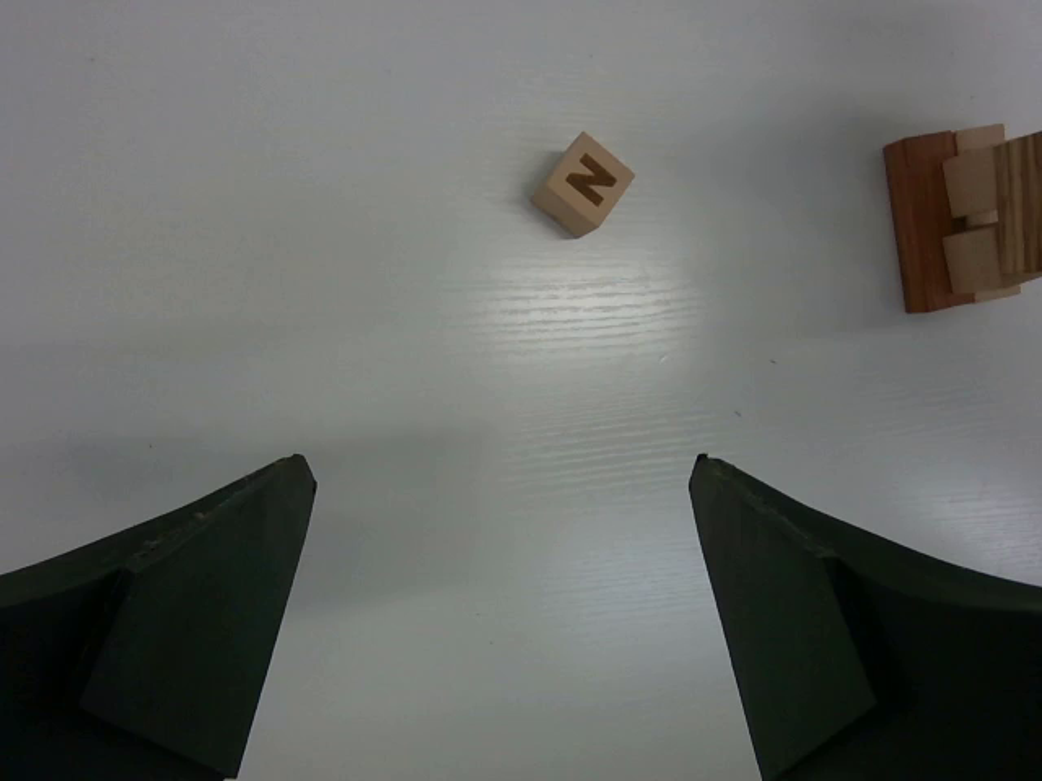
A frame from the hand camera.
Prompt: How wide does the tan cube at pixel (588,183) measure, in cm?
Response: 3.0

